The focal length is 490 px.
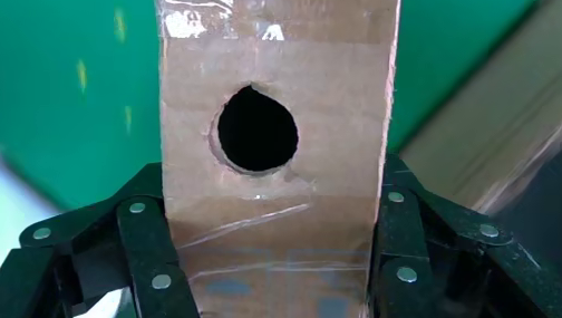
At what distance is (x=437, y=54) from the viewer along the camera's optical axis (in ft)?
1.33

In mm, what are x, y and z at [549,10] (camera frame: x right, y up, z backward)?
(207, 115, -380)

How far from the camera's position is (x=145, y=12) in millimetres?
430

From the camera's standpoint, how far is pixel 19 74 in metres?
0.46

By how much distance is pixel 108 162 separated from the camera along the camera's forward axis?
1.553ft

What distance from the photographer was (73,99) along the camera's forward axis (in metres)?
0.46

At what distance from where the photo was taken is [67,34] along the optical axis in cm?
44.5

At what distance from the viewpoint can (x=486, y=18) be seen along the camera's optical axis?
392 mm

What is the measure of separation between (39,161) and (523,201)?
1.512ft

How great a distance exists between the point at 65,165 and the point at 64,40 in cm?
12.5

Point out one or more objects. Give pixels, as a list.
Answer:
- taped box (277, 46)

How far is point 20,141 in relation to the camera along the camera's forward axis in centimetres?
48.1

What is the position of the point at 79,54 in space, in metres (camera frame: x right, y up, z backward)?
(-0.193, 0.100, -0.448)

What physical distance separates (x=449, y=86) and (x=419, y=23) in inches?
2.28

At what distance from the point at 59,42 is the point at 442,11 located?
347mm
